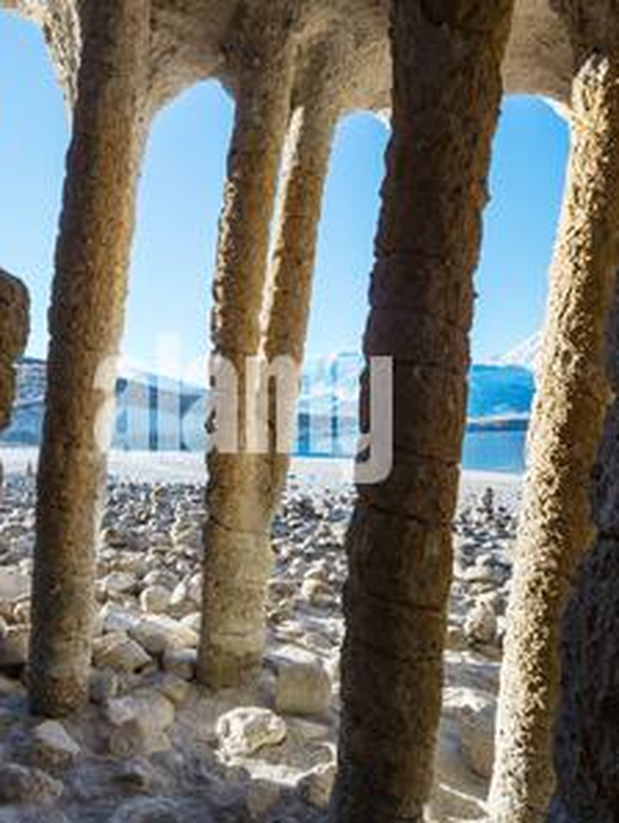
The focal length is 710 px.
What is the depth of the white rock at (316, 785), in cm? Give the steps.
Edges: (319, 763), (319, 809)
Real span ≈ 30.6 cm
Apparent span = 809 - 763 = 46 px
Depth = focal length * real span / apparent span = 710 * 30.6 / 46 = 472.3 cm
